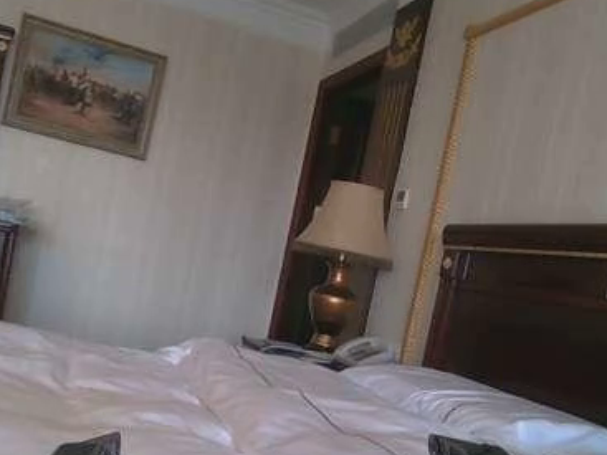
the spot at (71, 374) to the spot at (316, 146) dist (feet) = 10
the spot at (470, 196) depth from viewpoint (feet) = 8
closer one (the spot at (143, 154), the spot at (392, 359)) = spot at (392, 359)
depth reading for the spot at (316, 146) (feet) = 13
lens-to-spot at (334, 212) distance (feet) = 9
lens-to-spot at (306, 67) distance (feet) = 14
